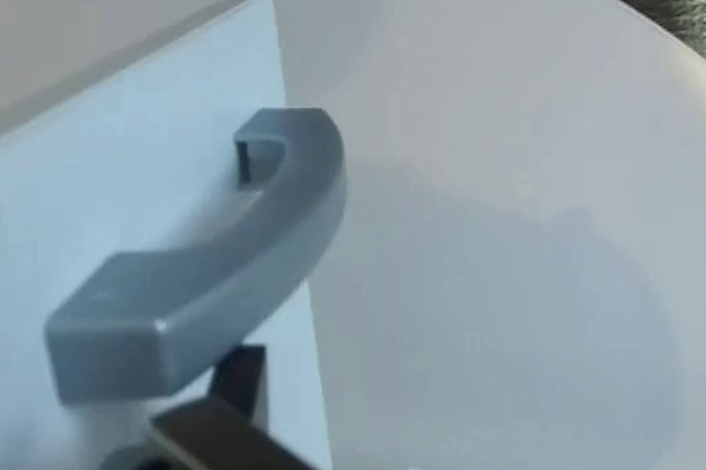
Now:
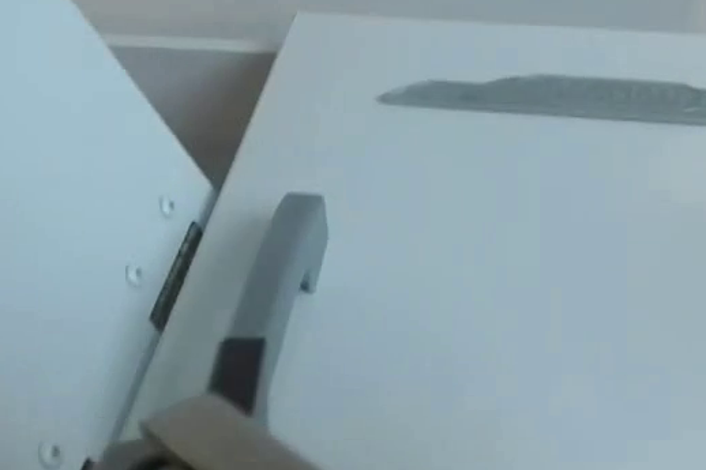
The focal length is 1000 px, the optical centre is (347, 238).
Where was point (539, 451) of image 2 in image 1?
out of view
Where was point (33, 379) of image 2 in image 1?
out of view
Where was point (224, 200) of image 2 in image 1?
out of view
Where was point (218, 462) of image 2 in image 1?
on the gripper
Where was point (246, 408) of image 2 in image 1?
on the gripper
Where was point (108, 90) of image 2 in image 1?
out of view
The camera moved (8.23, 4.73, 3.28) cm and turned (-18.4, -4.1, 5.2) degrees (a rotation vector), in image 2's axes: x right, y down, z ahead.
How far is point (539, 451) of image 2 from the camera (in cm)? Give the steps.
Match in image 1: out of view, so can't triangulate
Depth ~ 25.5 cm
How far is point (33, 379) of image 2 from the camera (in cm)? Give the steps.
Match in image 1: out of view, so can't triangulate
Depth ~ 25.2 cm
